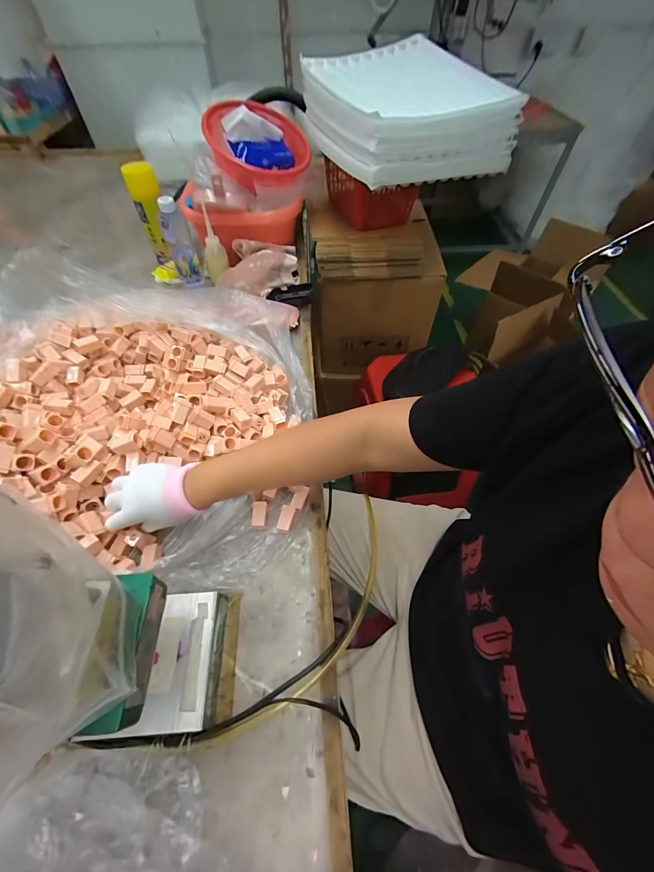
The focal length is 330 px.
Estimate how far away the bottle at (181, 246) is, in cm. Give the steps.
Endpoints: (165, 195), (198, 285)
Real size ≈ 21.8 cm
Apparent size = sqrt((198 - 165)^2 + (285 - 195)^2) = 96 px
Depth = focal length * real size / apparent size = 330 * 21.8 / 96 = 74.9 cm
